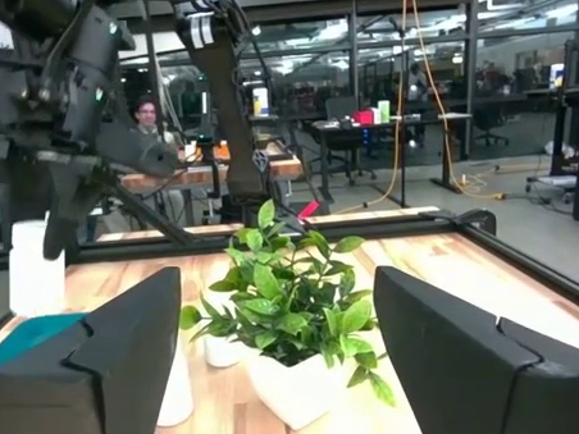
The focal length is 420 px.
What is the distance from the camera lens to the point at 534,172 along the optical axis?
13.828 feet

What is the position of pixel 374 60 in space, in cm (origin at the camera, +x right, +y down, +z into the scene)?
(81.6, -151.9, 417.2)

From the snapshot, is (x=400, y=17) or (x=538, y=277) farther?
(x=400, y=17)

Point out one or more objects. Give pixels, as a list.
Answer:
- person [145, 114]

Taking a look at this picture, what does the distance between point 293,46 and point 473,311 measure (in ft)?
14.267

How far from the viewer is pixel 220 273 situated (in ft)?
2.212

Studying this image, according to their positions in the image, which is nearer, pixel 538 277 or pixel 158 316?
pixel 158 316

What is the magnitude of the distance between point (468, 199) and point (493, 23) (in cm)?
170.6

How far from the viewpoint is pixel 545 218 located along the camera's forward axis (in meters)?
3.593

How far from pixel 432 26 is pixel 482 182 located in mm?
1619

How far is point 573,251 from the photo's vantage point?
2.901 meters

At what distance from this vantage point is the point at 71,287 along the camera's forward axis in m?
0.643

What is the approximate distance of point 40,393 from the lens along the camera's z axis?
4.1 centimetres

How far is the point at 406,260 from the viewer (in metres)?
0.684

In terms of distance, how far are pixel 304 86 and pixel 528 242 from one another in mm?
2384

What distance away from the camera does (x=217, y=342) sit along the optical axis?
0.441 meters

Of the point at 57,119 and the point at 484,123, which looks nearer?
the point at 57,119

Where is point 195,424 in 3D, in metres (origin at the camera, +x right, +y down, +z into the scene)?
(-0.082, 0.180, 0.354)
